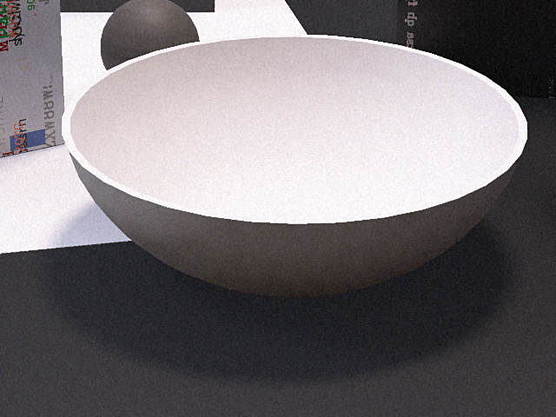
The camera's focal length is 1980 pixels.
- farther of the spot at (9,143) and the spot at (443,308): spot at (9,143)
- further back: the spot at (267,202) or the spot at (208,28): spot at (208,28)
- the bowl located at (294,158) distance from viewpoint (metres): 0.77
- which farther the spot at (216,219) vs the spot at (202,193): spot at (202,193)
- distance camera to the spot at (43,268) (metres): 0.72
